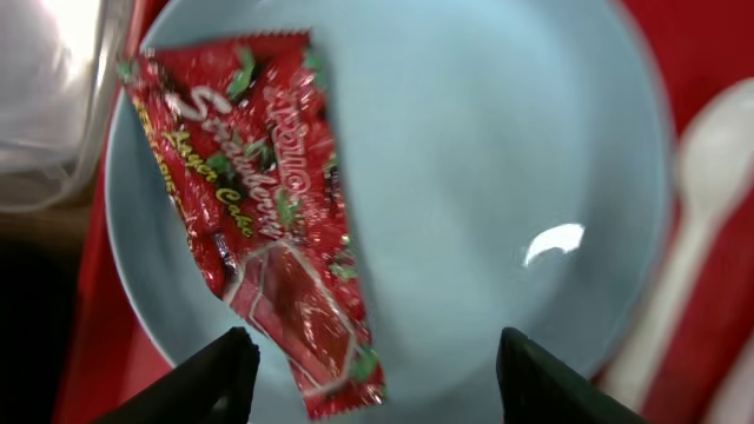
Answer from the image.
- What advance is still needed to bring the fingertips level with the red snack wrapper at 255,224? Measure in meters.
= 0.038
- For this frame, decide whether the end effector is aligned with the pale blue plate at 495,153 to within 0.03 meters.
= no
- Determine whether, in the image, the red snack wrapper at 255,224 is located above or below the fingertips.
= above
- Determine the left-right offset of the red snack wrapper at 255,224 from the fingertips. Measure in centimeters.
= 3.9 to the left
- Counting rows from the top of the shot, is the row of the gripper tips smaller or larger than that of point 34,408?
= smaller
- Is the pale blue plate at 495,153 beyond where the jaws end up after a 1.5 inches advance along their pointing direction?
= yes
